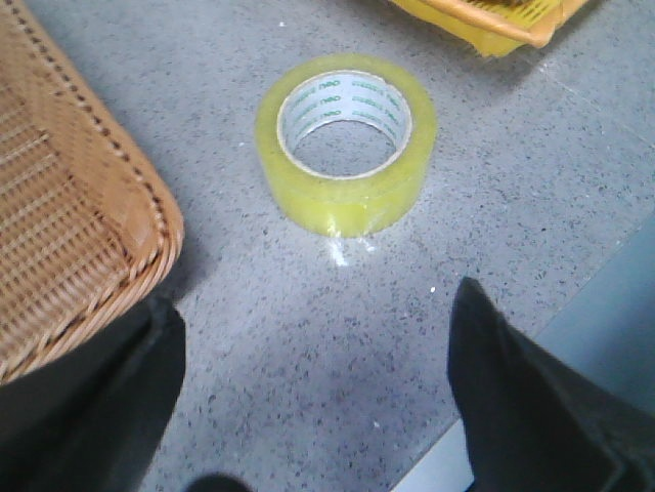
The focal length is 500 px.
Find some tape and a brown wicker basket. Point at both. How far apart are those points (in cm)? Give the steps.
Tape: at (335, 87), depth ≈ 33.4 cm
Brown wicker basket: at (92, 231), depth ≈ 32.0 cm
Difference in the image plane ≈ 18.1 cm
Depth difference = 33.4 − 32.0 = 1.4 cm
Distance = √(difference in the image plane² + depth difference²) = √(18.1² + 1.4²) = 18.2 cm
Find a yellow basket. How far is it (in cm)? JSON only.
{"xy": [496, 28], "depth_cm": 29.9}
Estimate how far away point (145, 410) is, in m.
0.09
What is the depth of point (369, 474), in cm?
26.1
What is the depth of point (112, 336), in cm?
9.1
